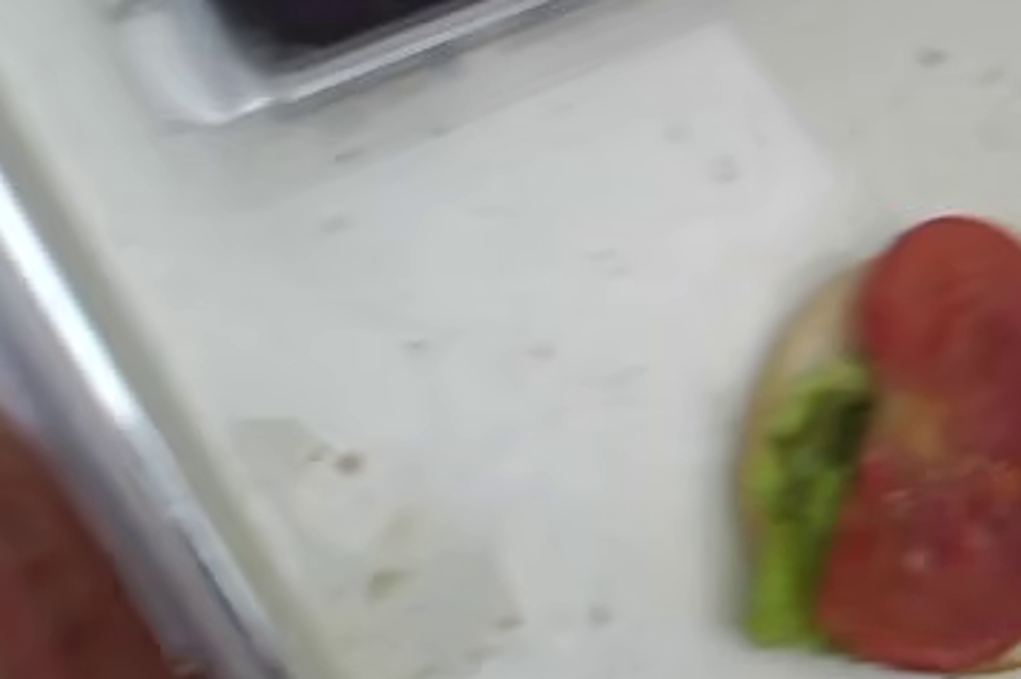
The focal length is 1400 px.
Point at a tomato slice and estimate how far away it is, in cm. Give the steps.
Position in the image: (967, 325)
Edge pixels: (947, 430), (1003, 232)
Size in pixels = √((1003 - 947)² + (430 - 232)²) = 206 px
True size ≈ 4.0 cm
Depth = focal length · true size / size in pixels = 1400 · 4.0 / 206 = 27.2 cm
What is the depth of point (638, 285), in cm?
28.1
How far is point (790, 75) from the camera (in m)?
0.289
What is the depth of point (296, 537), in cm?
26.3
